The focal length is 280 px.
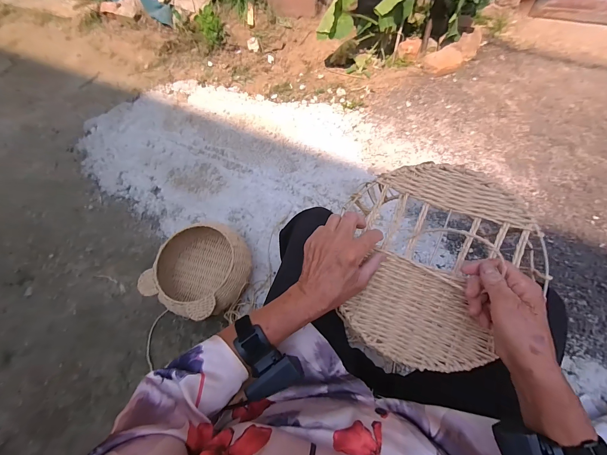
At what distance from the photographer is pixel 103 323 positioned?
915mm

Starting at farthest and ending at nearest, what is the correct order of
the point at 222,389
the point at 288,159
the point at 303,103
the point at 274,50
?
1. the point at 274,50
2. the point at 303,103
3. the point at 288,159
4. the point at 222,389

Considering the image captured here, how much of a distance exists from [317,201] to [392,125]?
0.594 metres

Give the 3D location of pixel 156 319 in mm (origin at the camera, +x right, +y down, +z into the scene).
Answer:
(-482, 301, 919)

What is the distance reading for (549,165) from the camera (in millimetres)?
1235

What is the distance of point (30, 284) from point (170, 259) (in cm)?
50.6

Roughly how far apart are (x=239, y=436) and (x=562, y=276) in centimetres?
123.7

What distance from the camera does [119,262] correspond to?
102.8cm

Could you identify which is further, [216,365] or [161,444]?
[216,365]

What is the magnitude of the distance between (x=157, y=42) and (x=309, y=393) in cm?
233.3

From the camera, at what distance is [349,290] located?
14.07 inches

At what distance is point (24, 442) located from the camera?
0.749 meters

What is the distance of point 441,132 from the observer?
4.393 feet

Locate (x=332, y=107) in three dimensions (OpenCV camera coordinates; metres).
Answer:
(0.147, -0.615, 1.442)

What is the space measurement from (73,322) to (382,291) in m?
1.030

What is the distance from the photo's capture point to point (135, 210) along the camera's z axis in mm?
1130

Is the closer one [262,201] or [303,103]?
[262,201]

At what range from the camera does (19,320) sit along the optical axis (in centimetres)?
91.2

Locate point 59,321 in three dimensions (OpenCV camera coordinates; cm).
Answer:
(-79.8, 30.7, 91.9)

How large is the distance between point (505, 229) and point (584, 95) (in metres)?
1.899

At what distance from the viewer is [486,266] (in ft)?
1.139

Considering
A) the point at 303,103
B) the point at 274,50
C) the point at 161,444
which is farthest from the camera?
the point at 274,50

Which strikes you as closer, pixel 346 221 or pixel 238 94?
pixel 346 221
